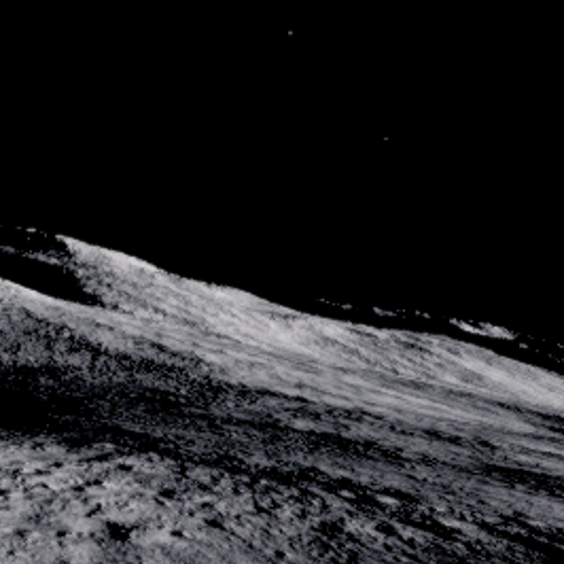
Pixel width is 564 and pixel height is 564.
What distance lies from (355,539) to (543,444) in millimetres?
52690

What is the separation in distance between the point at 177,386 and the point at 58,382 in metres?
12.5

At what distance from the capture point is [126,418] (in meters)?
42.4

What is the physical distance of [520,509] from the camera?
2350cm

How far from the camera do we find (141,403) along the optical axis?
51.8 metres

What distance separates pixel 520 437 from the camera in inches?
2617

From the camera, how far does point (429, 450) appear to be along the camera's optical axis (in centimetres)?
4313

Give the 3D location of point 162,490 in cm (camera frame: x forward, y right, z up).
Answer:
(1837, -342, -605)

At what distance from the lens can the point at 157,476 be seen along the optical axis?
21.2 m

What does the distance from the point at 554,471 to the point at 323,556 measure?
99.6ft

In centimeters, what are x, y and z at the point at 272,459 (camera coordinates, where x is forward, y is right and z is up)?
(3064, -48, -838)

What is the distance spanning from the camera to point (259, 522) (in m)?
16.0

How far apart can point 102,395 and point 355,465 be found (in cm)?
3007

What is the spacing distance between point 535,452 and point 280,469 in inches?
1266

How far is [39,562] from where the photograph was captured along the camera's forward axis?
31.4ft

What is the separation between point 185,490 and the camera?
18997 mm

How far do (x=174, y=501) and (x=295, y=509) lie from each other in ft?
11.9

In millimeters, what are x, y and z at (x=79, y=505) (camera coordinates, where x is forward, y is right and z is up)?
(14473, -4639, -5180)
